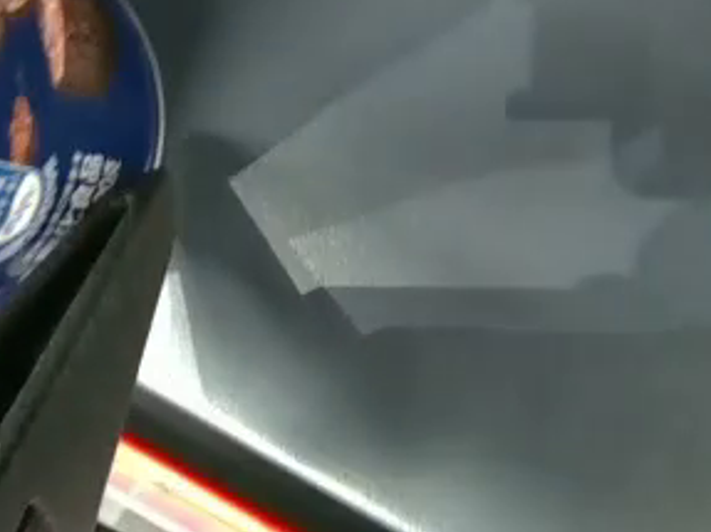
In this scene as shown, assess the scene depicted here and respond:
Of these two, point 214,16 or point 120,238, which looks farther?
point 214,16

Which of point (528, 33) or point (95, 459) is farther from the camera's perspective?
point (528, 33)

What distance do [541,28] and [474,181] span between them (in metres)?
0.029

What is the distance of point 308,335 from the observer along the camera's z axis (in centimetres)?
13.5

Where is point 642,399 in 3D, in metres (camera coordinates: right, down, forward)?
(0.048, 0.022, 0.132)

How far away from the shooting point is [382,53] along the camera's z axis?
0.449ft

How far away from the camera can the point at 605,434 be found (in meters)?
0.132

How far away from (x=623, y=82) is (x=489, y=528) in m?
0.078

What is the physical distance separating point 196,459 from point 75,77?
0.214 feet

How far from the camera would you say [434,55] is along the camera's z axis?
136 mm

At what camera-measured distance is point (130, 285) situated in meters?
0.110

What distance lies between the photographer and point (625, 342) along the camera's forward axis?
133 millimetres

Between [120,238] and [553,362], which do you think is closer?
[120,238]

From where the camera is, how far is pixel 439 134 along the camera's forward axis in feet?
0.445

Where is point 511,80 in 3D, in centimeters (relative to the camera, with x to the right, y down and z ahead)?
(2.7, -3.2, 13.5)

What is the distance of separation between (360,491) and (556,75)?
0.077 metres

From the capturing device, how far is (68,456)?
92 mm

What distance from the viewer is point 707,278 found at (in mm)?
132

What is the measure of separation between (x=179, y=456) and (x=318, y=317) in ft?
0.109

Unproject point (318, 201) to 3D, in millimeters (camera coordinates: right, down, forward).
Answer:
(-6, -11, 137)

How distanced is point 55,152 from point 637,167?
90mm
